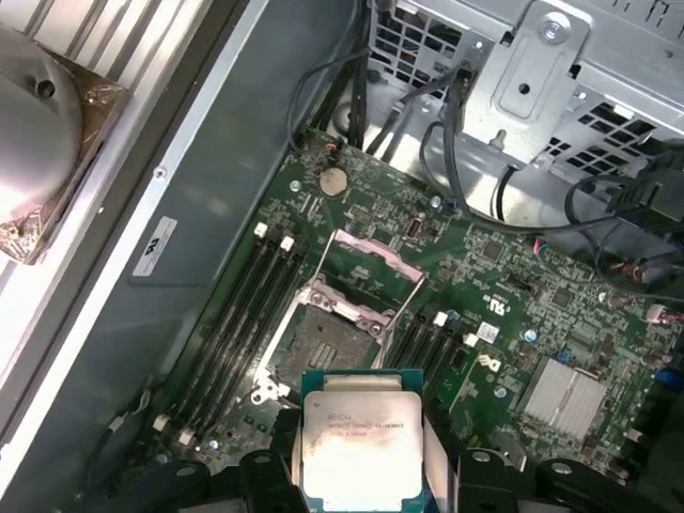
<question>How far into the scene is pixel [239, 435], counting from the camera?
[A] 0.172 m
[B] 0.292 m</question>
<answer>[B]</answer>
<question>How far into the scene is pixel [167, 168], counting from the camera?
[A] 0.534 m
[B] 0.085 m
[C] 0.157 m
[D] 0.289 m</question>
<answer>[C]</answer>
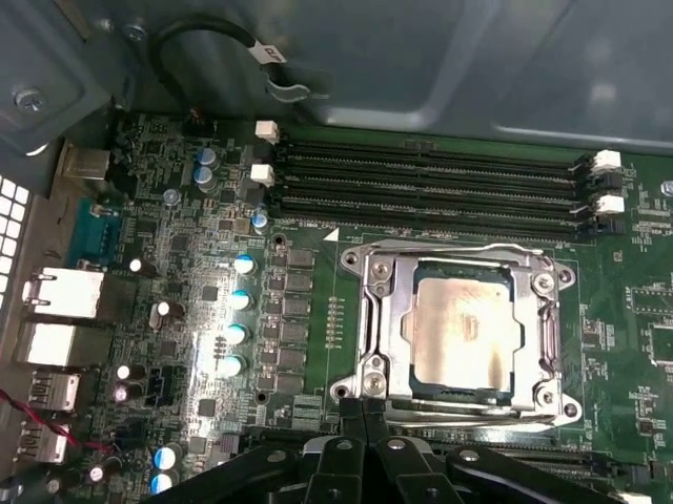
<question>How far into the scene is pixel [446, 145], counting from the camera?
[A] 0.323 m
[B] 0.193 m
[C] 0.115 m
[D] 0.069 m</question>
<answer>[B]</answer>
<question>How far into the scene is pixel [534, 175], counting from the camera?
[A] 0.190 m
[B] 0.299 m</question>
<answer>[A]</answer>
